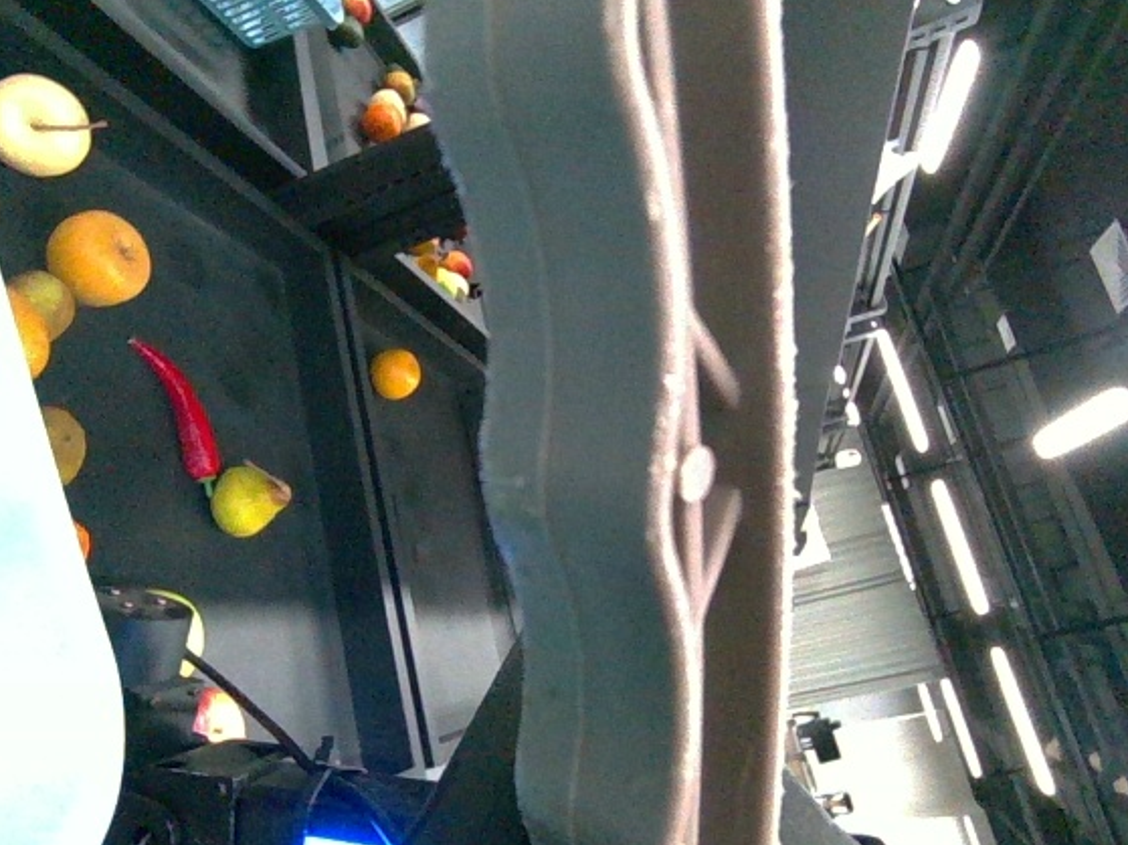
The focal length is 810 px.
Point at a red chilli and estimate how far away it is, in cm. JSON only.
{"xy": [178, 405], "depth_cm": 73.7}
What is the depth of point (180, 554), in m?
0.706
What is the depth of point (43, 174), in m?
0.633
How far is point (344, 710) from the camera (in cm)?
87.0
